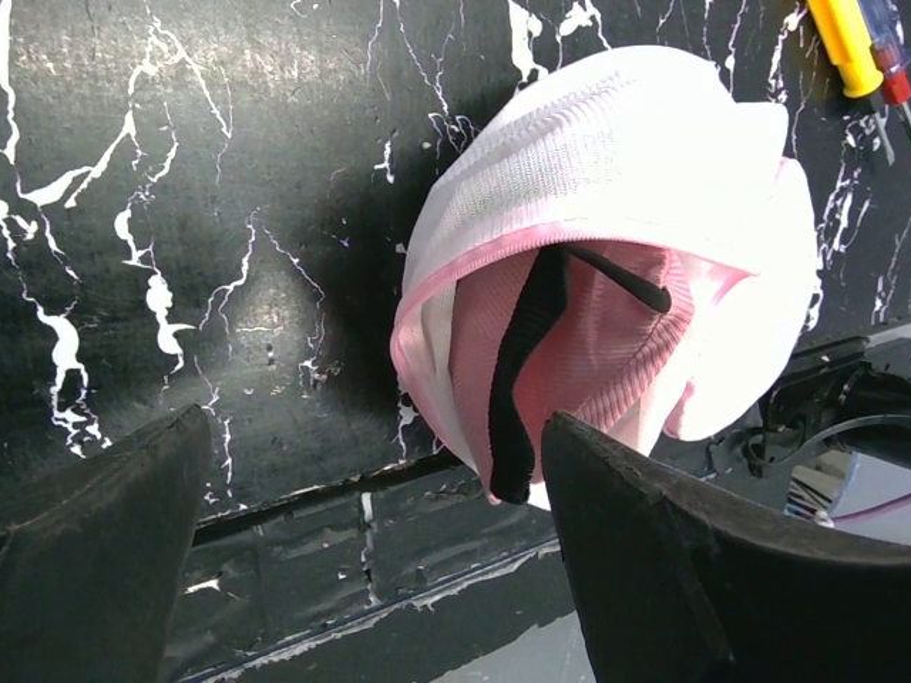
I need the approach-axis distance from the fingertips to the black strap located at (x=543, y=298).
That'd be 1.7 in.
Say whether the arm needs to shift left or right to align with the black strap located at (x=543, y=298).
Hmm, right.
